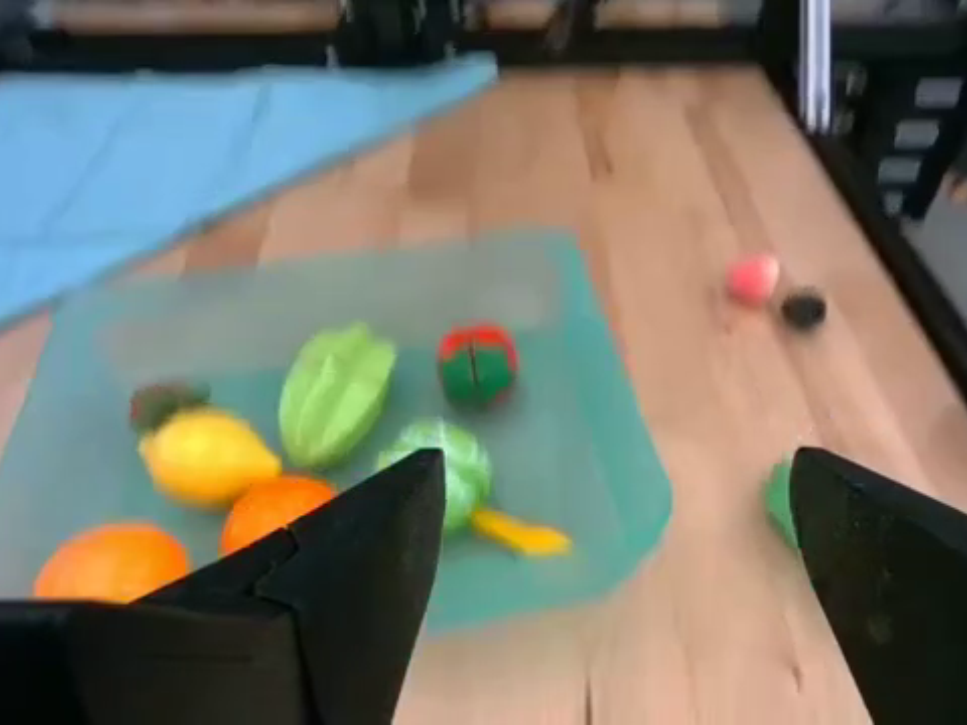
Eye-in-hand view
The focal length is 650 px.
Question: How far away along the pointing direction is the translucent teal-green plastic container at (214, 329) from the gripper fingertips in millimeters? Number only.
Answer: 230

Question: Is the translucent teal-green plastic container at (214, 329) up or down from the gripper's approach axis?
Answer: down

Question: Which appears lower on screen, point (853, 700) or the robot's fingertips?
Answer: point (853, 700)

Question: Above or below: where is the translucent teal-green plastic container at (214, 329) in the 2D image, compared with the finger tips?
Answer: above

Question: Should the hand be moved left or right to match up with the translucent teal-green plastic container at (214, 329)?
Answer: left

